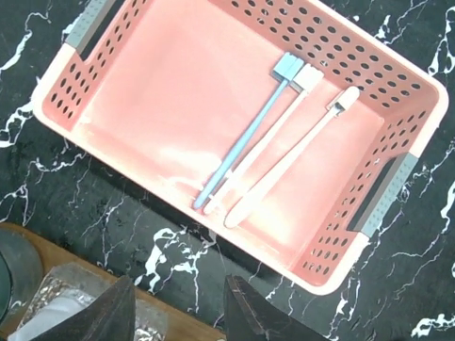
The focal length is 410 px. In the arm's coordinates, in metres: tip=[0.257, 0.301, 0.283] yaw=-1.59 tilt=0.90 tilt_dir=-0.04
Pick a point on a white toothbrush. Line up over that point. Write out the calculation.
White toothbrush: at (347, 98)
Where the gripper would land: (169, 255)
Error right in the picture ≈ 0.175 m
Error up in the picture ≈ 0.151 m
Picture right, in the arm's axes = (cos(yaw), sin(yaw)) = (cos(-1.59), sin(-1.59)) = (-0.019, -1.000)
Picture up, in the arm's axes = (-sin(yaw), cos(yaw)) = (1.000, -0.019)
Move = error right * picture right + error up * picture up = 0.175 * (-0.019, -1.000) + 0.151 * (1.000, -0.019) = (0.148, -0.178) m
New position = tip + move = (0.257, 0.301) + (0.148, -0.178) = (0.405, 0.123) m
Length of the move = sqrt(0.148^2 + (-0.178)^2) = 0.231 m
Lined up to begin with (within 0.02 m)? 0.231 >= 0.02, so no
